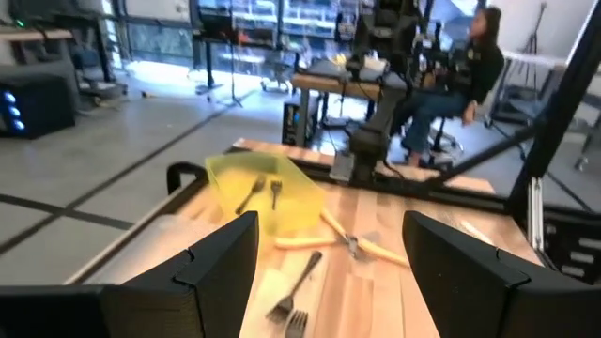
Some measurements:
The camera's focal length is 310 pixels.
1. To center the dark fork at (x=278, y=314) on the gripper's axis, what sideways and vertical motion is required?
Left by 2 inches / down by 11 inches.
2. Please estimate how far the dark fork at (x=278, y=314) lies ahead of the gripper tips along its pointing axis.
9 inches.
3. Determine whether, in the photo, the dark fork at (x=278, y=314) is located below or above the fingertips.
Below.
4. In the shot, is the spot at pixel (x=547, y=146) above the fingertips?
Yes.
